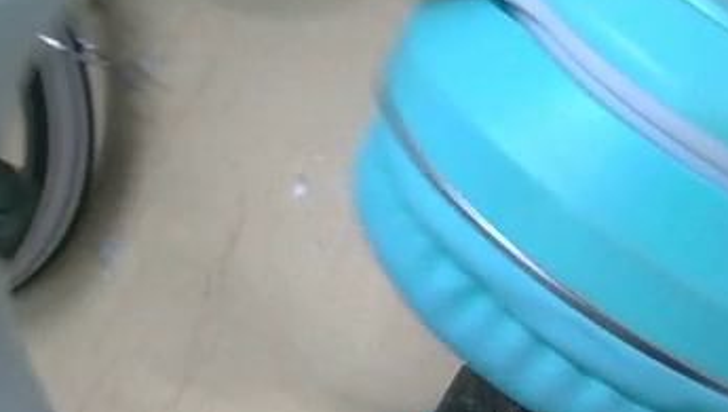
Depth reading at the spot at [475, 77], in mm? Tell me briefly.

Approximately 109 millimeters.

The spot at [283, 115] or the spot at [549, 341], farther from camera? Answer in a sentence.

That would be the spot at [283, 115].

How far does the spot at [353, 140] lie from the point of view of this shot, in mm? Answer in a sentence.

It's about 324 millimeters away.

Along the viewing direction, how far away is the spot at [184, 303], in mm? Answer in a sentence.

It's 347 millimeters away.

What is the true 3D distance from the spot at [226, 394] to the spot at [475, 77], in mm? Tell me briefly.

Around 248 millimeters, point to point.

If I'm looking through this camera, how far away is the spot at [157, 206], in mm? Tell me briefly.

357 millimeters from the camera.

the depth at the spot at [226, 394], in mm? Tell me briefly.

About 335 millimeters from the camera.

